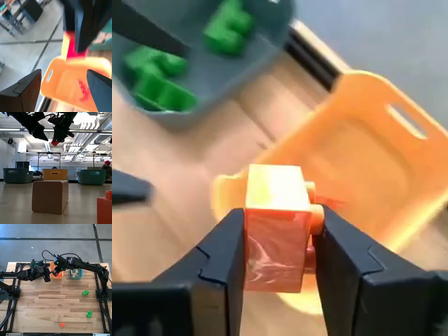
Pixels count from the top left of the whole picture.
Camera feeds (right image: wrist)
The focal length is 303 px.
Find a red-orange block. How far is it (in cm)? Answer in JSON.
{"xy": [276, 201], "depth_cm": 9.1}
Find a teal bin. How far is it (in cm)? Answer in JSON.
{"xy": [120, 48], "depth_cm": 35.6}
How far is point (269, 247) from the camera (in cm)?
8.9
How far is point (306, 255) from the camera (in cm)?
9.3
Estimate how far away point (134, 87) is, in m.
0.35
